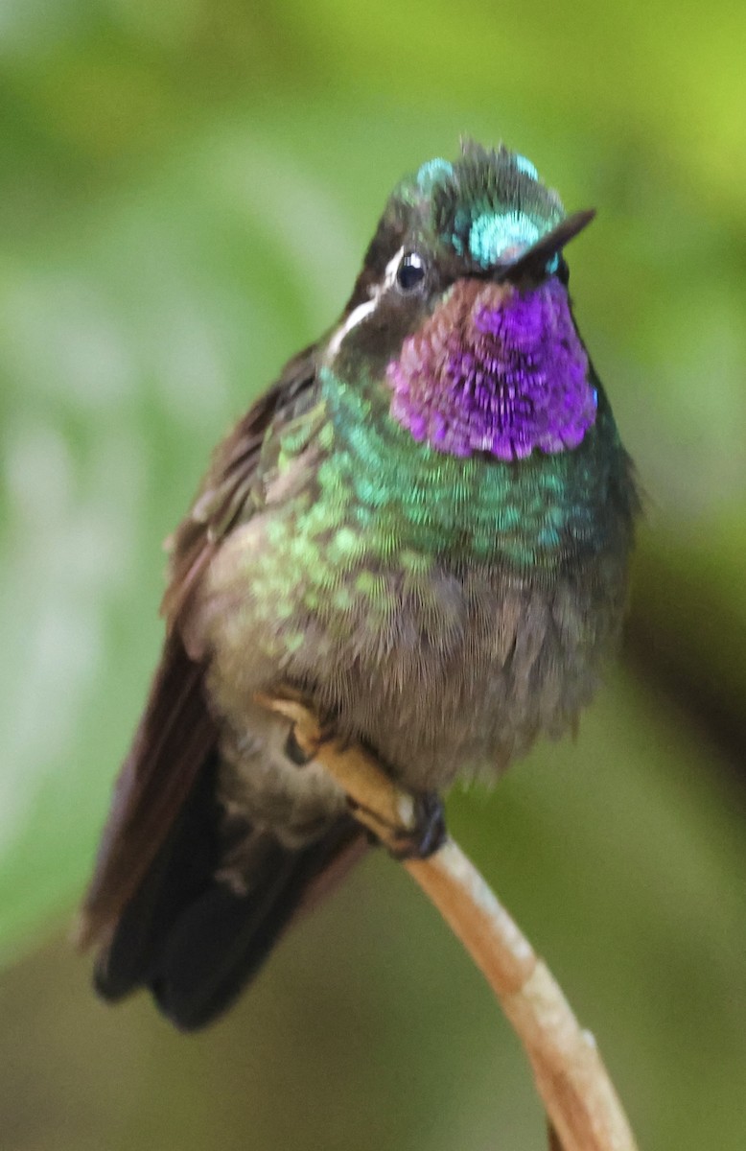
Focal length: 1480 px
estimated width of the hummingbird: 3.9 cm
